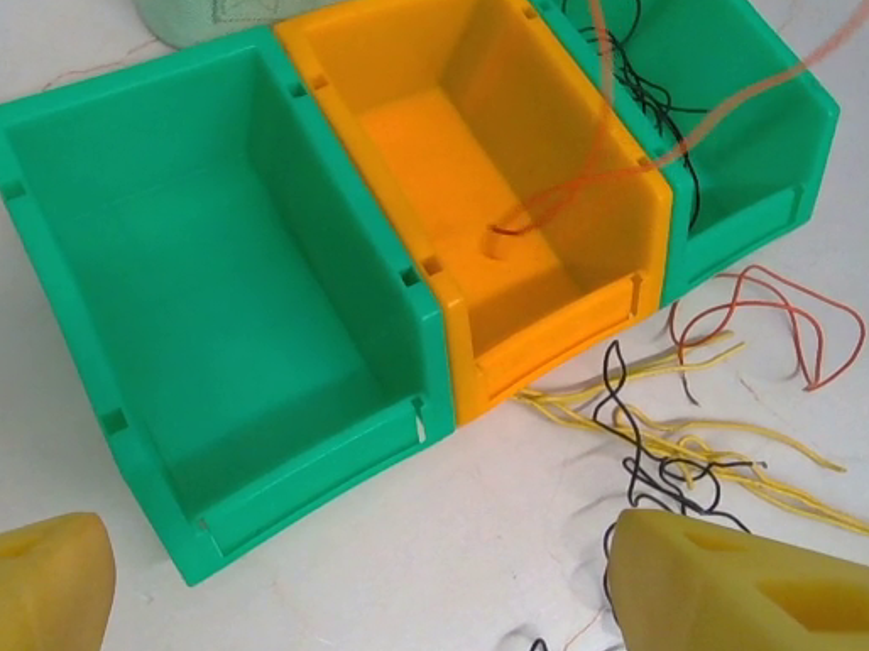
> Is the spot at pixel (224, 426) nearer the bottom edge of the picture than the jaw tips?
No.
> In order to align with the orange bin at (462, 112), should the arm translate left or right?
The answer is right.
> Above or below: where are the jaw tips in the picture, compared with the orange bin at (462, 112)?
In the picture, the jaw tips are below the orange bin at (462, 112).
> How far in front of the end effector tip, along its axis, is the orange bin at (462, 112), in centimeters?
Roughly 30.5 centimeters.
